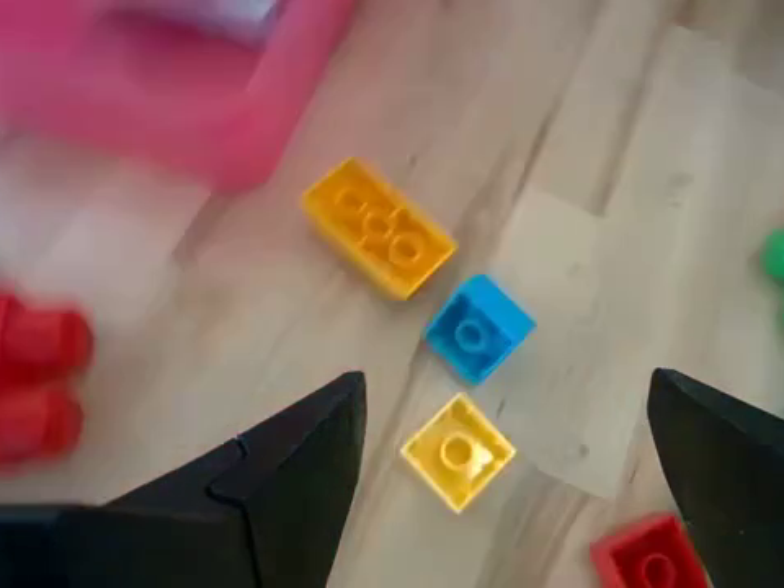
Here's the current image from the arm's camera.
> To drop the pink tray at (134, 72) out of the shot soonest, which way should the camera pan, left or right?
right
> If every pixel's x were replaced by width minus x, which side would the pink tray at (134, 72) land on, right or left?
right
